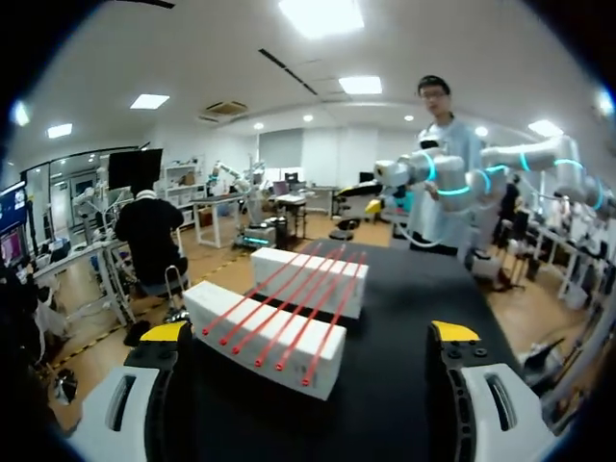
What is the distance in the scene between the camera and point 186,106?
272.1 cm

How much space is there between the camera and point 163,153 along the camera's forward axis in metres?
3.483

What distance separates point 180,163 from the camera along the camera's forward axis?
12.503ft

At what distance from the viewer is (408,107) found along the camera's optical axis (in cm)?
297.3

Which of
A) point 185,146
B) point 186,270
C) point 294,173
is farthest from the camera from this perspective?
point 294,173

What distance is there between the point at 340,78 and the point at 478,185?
291.4cm

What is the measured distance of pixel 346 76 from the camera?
2.279 metres

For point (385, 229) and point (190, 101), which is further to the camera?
point (385, 229)

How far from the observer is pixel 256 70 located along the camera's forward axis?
6.619ft

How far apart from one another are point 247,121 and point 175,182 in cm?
227.1

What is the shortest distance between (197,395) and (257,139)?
7031mm

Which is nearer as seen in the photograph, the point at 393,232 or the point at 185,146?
the point at 393,232

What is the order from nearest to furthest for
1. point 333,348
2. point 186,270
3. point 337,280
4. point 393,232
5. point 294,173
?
point 333,348
point 337,280
point 186,270
point 393,232
point 294,173

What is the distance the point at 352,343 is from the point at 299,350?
0.604 ft

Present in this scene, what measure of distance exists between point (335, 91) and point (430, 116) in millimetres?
2090

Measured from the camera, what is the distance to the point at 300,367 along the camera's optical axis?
0.735ft

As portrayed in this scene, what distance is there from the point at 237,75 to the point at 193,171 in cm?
291.4

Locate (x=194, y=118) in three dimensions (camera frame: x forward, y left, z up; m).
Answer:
(3.519, 2.709, 2.748)

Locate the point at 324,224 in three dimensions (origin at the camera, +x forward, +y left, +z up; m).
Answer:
(4.519, -0.267, 0.300)

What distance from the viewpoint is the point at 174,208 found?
1.244 metres

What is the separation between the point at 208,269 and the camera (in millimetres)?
2313

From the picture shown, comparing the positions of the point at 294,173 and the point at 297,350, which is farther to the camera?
the point at 294,173

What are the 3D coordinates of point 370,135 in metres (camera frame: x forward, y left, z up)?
(4.746, -1.510, 2.719)
